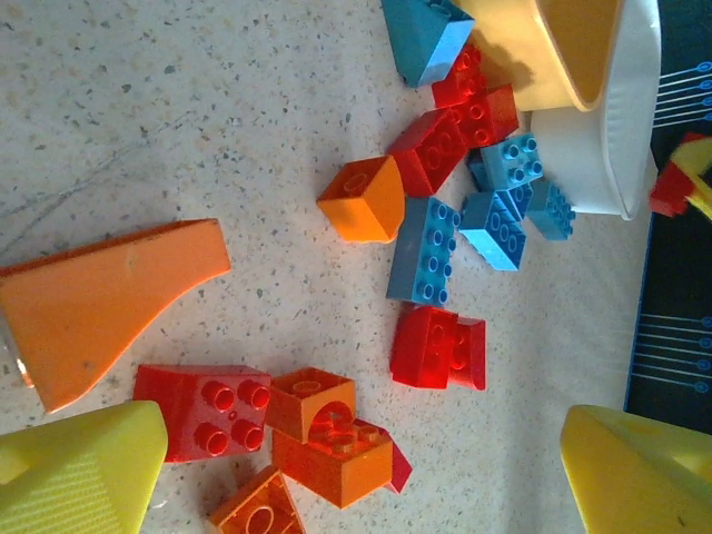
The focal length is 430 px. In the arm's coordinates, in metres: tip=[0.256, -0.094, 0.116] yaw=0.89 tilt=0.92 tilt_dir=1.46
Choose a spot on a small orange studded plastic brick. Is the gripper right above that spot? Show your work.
Small orange studded plastic brick: at (362, 203)
Spot straight below the gripper: (159, 350)
Error right in the image ≈ 0.080 m
Error up in the image ≈ 0.061 m
Image right, in the arm's axes = (cos(yaw), sin(yaw)) = (cos(0.89), sin(0.89)) = (0.629, 0.777)
Image up, in the arm's axes = (-sin(yaw), cos(yaw)) = (-0.777, 0.629)
Move = error right * image right + error up * image up = 0.080 * (0.629, 0.777) + 0.061 * (-0.777, 0.629) = (0.003, 0.101) m
Target = tip + move = (0.256, -0.094) + (0.003, 0.101) = (0.259, 0.007) m
Distance to move = sqrt(0.003^2 + 0.101^2) = 0.101 m
Lined up (within 0.02 m)? 0.101 >= 0.02, so no
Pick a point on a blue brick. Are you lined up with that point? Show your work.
Blue brick: at (421, 269)
Spot straight below the gripper: (159, 350)
Error right in the image ≈ 0.141 m
Error up in the image ≈ 0.028 m
Image right, in the arm's axes = (cos(yaw), sin(yaw)) = (cos(0.89), sin(0.89)) = (0.629, 0.777)
Image up, in the arm's axes = (-sin(yaw), cos(yaw)) = (-0.777, 0.629)
Move = error right * image right + error up * image up = 0.141 * (0.629, 0.777) + 0.028 * (-0.777, 0.629) = (0.067, 0.127) m
Target = tip + move = (0.256, -0.094) + (0.067, 0.127) = (0.323, 0.033) m
Distance to move = sqrt(0.067^2 + 0.127^2) = 0.144 m
Lined up (within 0.02 m)? 0.144 >= 0.02, so no
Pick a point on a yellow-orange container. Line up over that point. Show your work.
Yellow-orange container: at (545, 47)
Spot straight below the gripper: (159, 350)
Error right in the image ≈ 0.203 m
Error up in the image ≈ 0.162 m
Image right, in the arm's axes = (cos(yaw), sin(yaw)) = (cos(0.89), sin(0.89)) = (0.629, 0.777)
Image up, in the arm's axes = (-sin(yaw), cos(yaw)) = (-0.777, 0.629)
Move = error right * image right + error up * image up = 0.203 * (0.629, 0.777) + 0.162 * (-0.777, 0.629) = (0.002, 0.260) m
Target = tip + move = (0.256, -0.094) + (0.002, 0.260) = (0.258, 0.166) m
Distance to move = sqrt(0.002^2 + 0.260^2) = 0.260 m
Lined up to begin with (within 0.02 m)? 0.260 >= 0.02, so no
